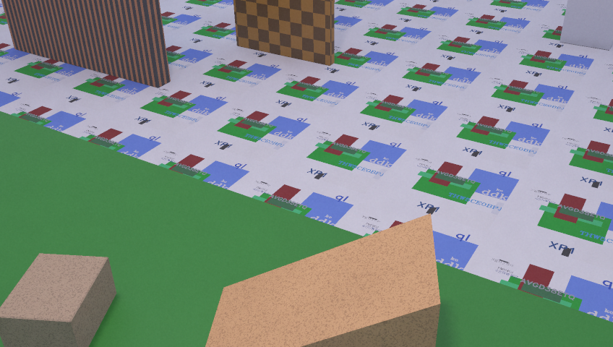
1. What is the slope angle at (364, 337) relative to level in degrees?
Approximately 90 deg.
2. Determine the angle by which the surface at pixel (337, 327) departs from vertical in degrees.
Approximately 63 deg.
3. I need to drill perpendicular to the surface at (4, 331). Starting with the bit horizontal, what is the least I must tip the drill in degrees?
Approximately 0 deg.
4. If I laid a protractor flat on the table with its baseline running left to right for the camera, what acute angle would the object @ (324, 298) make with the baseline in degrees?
Approximately 6 deg.
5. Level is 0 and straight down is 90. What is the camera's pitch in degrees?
Approximately 32 deg.
